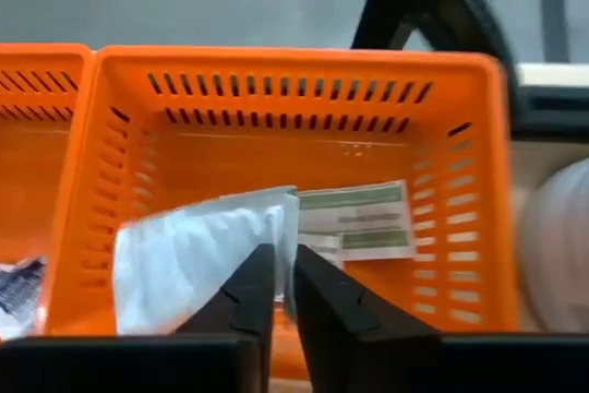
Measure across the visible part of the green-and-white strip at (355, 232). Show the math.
Actual span ≈ 3.4 cm
Opposite edges: (350, 187), (358, 259)
Span in pixels = √((358 - 350)² + (259 - 187)²) = 72 px
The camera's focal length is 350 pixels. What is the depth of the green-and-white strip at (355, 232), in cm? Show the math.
Distance = focal length × actual span / span in pixels = 350 × 3.4 / 72 = 16.5 cm
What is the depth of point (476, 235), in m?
0.12
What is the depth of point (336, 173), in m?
0.17
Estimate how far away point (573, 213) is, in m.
0.17
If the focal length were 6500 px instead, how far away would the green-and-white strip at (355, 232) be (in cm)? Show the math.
Distance = focal length × actual span / span in pixels = 6500 × 3.4 / 72 = 306.9 cm
